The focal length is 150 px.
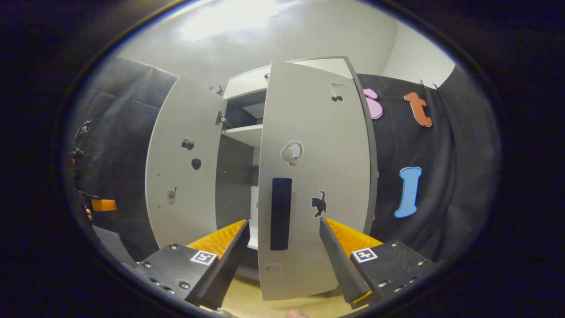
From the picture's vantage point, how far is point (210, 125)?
395 mm

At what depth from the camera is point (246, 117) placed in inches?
24.36

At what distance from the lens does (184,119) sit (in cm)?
29.4

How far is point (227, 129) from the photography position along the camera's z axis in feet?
1.546

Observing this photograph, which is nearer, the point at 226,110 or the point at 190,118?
the point at 190,118

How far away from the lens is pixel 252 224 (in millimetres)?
673

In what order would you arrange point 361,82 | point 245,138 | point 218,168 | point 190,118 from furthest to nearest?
point 361,82, point 245,138, point 218,168, point 190,118

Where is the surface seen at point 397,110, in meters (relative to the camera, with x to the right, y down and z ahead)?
(0.651, -0.331, 0.552)

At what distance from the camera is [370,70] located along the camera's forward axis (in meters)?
1.157

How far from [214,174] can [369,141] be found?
480 millimetres

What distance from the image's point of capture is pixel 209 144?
397mm

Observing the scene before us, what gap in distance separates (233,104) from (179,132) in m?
0.303

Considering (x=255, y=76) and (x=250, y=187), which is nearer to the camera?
(x=255, y=76)

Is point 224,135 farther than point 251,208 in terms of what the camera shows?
No

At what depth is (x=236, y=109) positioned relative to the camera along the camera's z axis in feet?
1.776

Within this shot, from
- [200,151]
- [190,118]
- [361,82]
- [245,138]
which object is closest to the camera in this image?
[190,118]

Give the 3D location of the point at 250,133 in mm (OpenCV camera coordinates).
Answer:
(-117, -117, 484)

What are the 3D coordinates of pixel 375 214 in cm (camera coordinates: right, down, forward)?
(51.2, 32.9, 60.8)

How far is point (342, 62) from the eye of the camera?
37.2 cm

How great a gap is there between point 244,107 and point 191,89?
30.1 cm

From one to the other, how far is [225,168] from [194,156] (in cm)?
16.8

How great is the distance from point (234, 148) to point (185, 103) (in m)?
0.299

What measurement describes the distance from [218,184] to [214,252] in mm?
422
